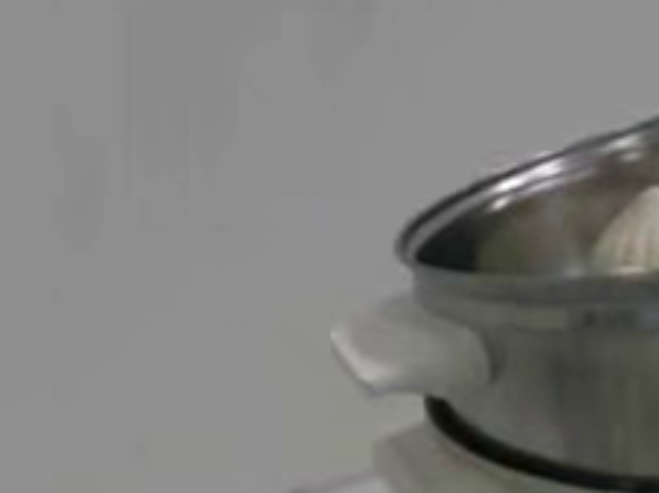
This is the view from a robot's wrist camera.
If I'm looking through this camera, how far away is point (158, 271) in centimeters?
66.5

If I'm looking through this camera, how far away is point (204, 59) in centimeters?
65.2

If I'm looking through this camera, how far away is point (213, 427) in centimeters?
69.0

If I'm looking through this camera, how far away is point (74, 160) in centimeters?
64.2

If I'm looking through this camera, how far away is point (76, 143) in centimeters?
64.1

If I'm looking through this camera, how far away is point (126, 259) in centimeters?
65.9

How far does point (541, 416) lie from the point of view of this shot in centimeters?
34.0

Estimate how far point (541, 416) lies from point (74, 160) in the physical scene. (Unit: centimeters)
40.6

